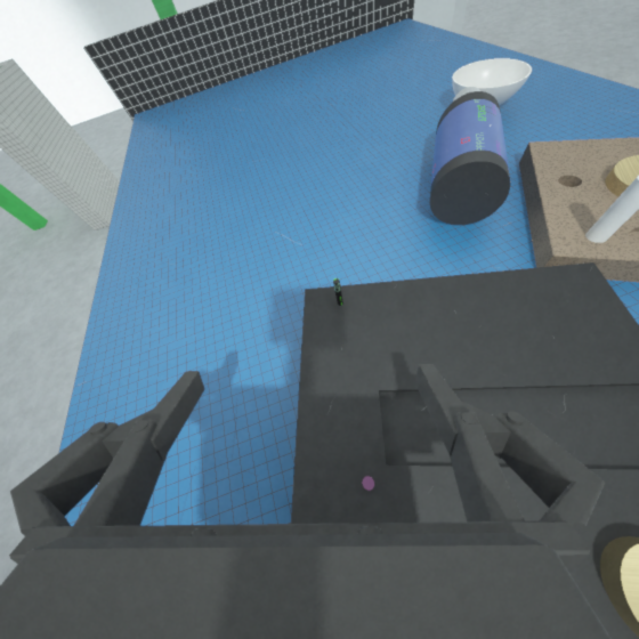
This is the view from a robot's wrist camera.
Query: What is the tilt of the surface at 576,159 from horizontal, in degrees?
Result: Roughly 0°
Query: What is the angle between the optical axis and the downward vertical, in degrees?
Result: Roughly 32°
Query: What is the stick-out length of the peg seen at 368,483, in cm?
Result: Roughly 0.7 centimetres
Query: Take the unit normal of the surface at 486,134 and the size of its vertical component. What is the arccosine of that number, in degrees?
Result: Roughly 13°
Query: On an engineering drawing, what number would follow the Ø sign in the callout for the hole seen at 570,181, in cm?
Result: Roughly 1.6 centimetres
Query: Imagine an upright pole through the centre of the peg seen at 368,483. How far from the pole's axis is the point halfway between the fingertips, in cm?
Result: Roughly 4.8 centimetres
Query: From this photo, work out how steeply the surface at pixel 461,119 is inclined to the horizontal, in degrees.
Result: Roughly 24°
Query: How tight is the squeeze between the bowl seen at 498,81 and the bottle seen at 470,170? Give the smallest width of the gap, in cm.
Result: Roughly 1.7 centimetres
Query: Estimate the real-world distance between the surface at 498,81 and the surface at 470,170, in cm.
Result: Roughly 25.7 centimetres
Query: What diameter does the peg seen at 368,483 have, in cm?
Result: Roughly 0.6 centimetres
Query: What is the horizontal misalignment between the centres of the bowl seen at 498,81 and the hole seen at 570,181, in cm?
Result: Roughly 19.7 centimetres
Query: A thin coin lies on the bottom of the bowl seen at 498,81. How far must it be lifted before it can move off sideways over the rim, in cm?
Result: Roughly 3.2 centimetres
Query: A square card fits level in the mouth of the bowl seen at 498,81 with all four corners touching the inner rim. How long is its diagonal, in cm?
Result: Roughly 7.9 centimetres
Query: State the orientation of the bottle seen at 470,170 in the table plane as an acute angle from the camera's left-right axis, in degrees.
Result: Roughly 75°
